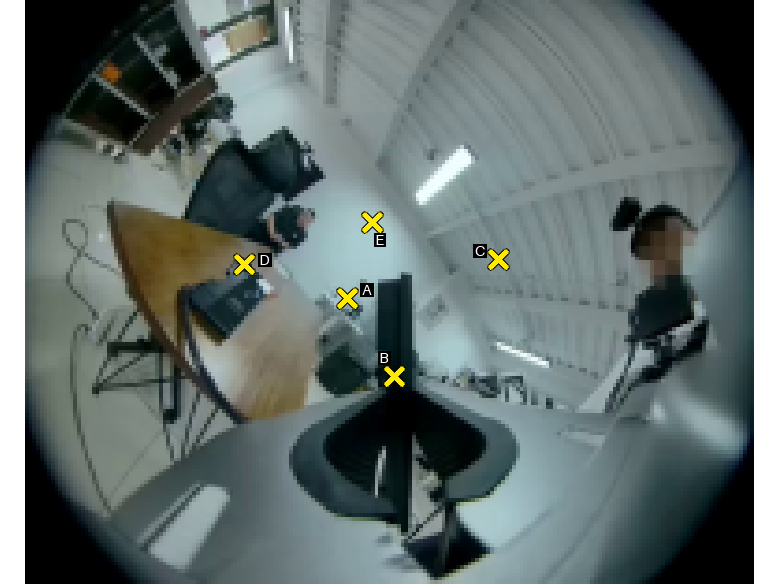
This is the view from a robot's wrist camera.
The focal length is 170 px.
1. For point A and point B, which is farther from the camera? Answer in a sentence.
Of point A and point B, the more remote from the camera is point A.
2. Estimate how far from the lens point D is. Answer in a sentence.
The estimated depth of point D from the camera is 35 cm.
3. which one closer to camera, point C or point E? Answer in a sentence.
Comparing how far point C and point E are from the camera, the nearer is point C.
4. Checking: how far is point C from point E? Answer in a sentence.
The segment joining point C and point E has a length of 206 cm.
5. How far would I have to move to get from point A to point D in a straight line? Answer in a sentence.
The distance separating point A and point D is roughly 154 cm.
